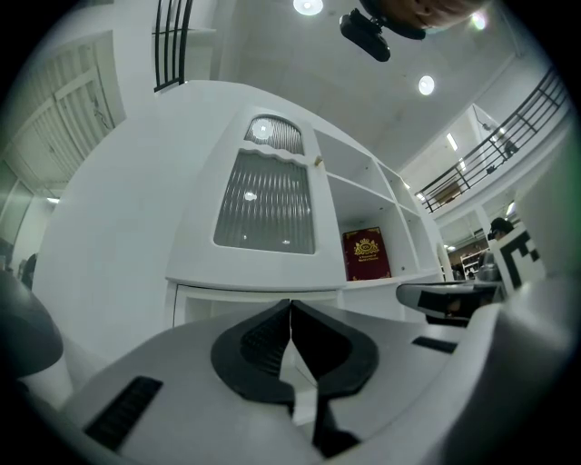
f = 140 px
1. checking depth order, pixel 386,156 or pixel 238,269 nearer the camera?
pixel 238,269
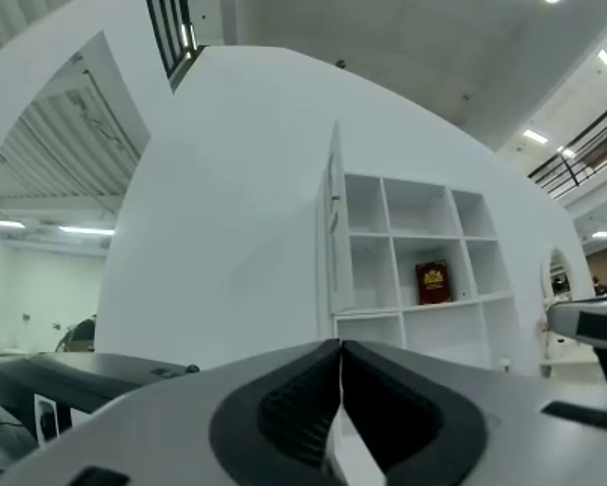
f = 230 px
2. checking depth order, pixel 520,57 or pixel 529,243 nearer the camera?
pixel 529,243
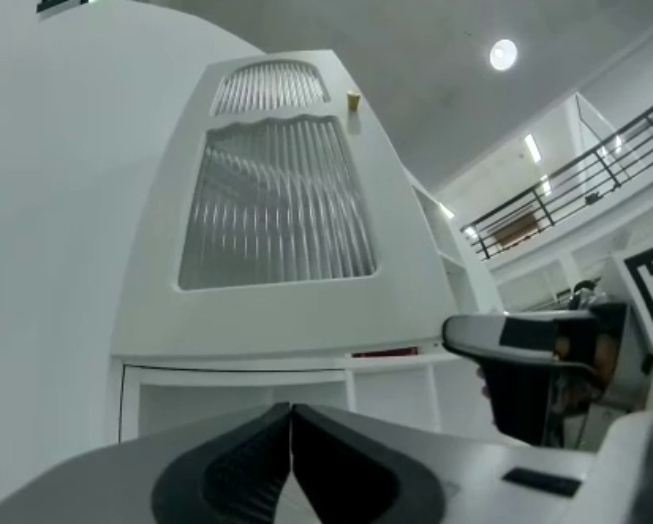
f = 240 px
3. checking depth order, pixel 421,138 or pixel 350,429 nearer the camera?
pixel 350,429
